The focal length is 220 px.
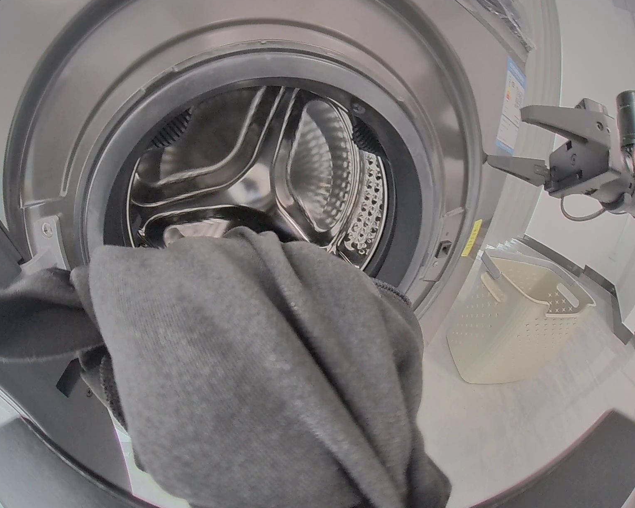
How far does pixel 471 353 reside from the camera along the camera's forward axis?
1.713 ft

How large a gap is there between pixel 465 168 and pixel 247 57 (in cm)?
22.0

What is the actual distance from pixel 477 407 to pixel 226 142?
917mm

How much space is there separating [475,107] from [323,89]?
0.155m

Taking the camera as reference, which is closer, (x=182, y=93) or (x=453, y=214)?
(x=182, y=93)

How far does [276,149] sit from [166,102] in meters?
0.314

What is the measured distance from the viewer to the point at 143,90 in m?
0.075

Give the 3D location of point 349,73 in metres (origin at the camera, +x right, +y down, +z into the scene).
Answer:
(0.021, -0.114, 0.109)

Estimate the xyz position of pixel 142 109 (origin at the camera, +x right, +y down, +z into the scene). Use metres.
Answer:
(-0.094, -0.077, 0.079)

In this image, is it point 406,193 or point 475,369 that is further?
point 475,369

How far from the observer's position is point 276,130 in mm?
363

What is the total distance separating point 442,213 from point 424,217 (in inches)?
1.24

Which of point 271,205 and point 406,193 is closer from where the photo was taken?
point 406,193

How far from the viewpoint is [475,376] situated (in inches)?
19.87

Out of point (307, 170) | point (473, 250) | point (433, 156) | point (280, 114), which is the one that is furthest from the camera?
point (307, 170)

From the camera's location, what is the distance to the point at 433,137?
161mm

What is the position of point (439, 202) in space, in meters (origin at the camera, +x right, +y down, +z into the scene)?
(0.128, -0.053, 0.204)

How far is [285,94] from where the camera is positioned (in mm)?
340

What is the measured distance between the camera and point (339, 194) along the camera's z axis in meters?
0.501

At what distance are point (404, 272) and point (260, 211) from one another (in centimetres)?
29.7

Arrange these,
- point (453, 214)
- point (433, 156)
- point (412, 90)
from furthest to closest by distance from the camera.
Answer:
point (453, 214) → point (433, 156) → point (412, 90)

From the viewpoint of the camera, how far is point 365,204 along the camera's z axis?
1.555 ft

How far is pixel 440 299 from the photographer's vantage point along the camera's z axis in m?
0.297
